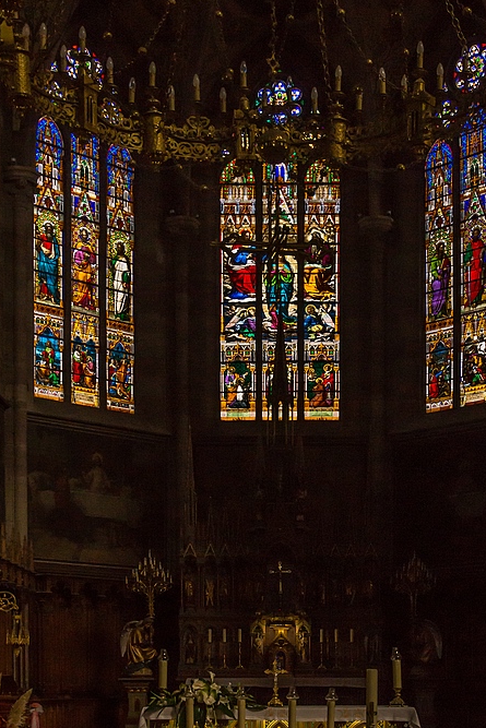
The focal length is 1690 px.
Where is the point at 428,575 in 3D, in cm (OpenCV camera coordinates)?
(286, 326, 2602)

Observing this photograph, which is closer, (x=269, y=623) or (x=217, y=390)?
(x=269, y=623)

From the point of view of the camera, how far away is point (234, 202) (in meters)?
30.3

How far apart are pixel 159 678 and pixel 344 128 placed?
5.40 metres

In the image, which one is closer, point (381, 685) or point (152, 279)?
point (381, 685)

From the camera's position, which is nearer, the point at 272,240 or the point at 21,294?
the point at 272,240

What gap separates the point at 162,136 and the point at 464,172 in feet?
46.0

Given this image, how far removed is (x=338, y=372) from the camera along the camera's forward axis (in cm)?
2963

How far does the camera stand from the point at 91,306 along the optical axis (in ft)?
94.2

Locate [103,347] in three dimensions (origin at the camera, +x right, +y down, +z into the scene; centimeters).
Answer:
(-237, -28, 2876)

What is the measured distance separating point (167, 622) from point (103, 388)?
4.12 metres

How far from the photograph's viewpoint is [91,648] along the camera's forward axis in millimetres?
26908

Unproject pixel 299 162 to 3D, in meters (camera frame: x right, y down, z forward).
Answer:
(0.61, -2.18, 18.23)

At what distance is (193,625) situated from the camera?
25092 mm

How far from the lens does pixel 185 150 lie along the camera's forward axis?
16284 mm

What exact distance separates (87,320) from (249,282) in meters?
3.10

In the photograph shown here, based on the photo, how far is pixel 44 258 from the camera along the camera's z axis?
1105 inches

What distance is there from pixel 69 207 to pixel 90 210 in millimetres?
508

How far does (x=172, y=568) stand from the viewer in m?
28.1

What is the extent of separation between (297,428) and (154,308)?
4657mm

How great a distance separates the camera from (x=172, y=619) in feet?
89.9
